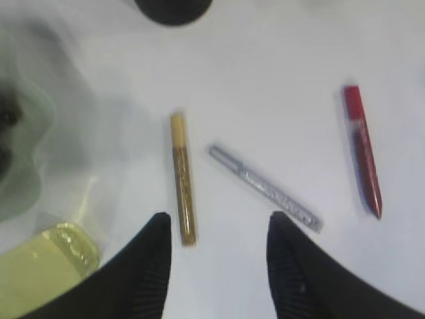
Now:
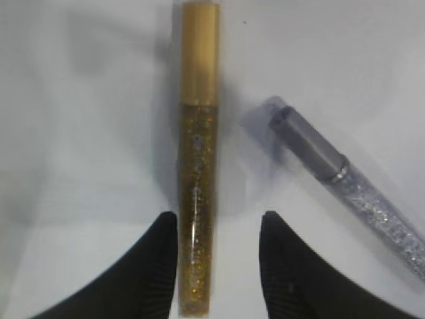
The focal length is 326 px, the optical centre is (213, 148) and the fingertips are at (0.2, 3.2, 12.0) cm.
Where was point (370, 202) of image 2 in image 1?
[253, 179]
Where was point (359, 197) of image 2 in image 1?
[247, 176]
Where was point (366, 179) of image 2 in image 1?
[249, 170]
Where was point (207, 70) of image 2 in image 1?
[180, 139]
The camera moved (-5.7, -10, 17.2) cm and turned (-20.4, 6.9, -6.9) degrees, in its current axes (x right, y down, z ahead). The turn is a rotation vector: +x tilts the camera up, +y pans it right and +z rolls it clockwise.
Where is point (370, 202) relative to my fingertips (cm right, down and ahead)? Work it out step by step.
Same point in image 1: (253, 179)
Lens distortion: small
With the camera's turn undone = (253, 179) rotated by (20.4, -6.9, 6.9) degrees = (217, 64)
Parallax in x = 217 - 370 = -153 px
Pixels from centre = 217 - 213 = 4 px
Depth = (focal length · move right - pixels from centre · move ahead) / parallax = (326 · (-5.7) - 4 · 17.2) / (-153) = (-1858.2 - 68.8) / (-153) = -1927 / (-153) = 12.6 cm
Right of the camera = (x - centre x) · depth / focal length = (370 - 213) · 12.6 / 326 = 6.1 cm
Down from the camera = (y - centre y) · depth / focal length = (202 - 148) · 12.6 / 326 = 2.1 cm
From the fingertips = (right, down, depth) - fingertips = (6.1, 2.1, 12.6) - (0.2, 3.2, 12.0) = (5.9, -1.1, 0.6) cm
Would the fingertips close on that exact spot? no
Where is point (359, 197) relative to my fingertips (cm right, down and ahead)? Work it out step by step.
Same point in image 1: (247, 176)
Lens distortion: small
With the camera's turn undone = (247, 176) rotated by (20.4, -6.9, 6.9) degrees = (211, 60)
Parallax in x = 211 - 359 = -148 px
Pixels from centre = 211 - 213 = -2 px
Depth = (focal length · move right - pixels from centre · move ahead) / parallax = (326 · (-5.7) - (-2) · 17.2) / (-148) = (-1858.2 - (-34.4)) / (-148) = -1823.8 / (-148) = 12.3 cm
Right of the camera = (x - centre x) · depth / focal length = (359 - 213) · 12.3 / 326 = 5.5 cm
Down from the camera = (y - centre y) · depth / focal length = (197 - 148) · 12.3 / 326 = 1.8 cm
From the fingertips = (right, down, depth) - fingertips = (5.5, 1.8, 12.3) - (0.2, 3.2, 12.0) = (5.3, -1.4, 0.3) cm
Would the fingertips close on that exact spot? no
